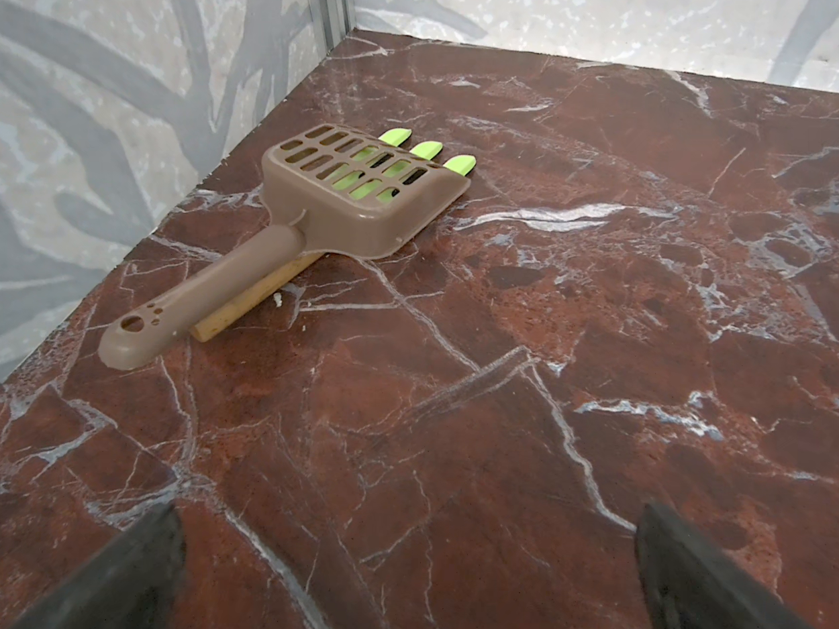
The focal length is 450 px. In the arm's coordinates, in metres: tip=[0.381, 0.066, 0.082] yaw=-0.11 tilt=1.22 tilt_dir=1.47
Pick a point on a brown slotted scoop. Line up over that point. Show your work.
Brown slotted scoop: at (360, 198)
Going straight down, the gripper lands at: (416, 598)
Offset right in the picture: about -0.024 m
Offset up in the picture: about 0.142 m
Picture right, in the arm's axes = (cos(yaw), sin(yaw)) = (cos(-0.11), sin(-0.11)) = (0.994, -0.110)
Picture up, in the arm's axes = (-sin(yaw), cos(yaw)) = (0.110, 0.994)
Move = offset right * picture right + offset up * picture up = -0.024 * (0.994, -0.110) + 0.142 * (0.110, 0.994) = (-0.008, 0.144) m
Goal = tip + move = (0.381, 0.066) + (-0.008, 0.144) = (0.373, 0.210) m
Length of the move = sqrt((-0.008)^2 + 0.144^2) = 0.144 m
Lined up before the move (within 0.02 m)? 0.144 >= 0.02, so no
